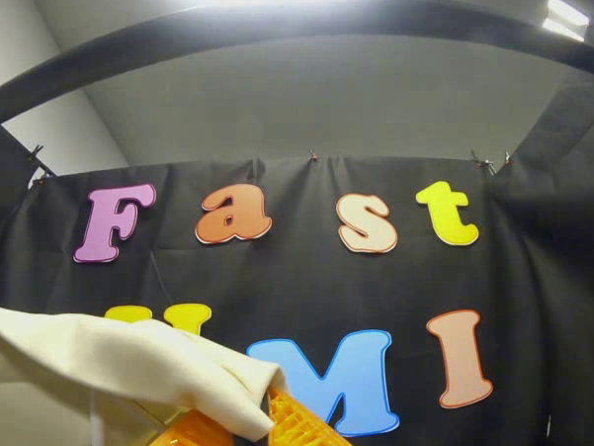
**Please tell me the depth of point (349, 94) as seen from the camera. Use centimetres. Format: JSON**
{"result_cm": 197.9}

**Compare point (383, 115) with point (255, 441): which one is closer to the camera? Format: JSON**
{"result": "point (255, 441)"}

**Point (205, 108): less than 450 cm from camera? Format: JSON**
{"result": true}

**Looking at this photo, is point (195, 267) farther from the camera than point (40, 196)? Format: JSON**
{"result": false}

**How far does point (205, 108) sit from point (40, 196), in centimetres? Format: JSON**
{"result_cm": 140.5}

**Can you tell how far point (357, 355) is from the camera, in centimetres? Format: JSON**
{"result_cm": 63.2}

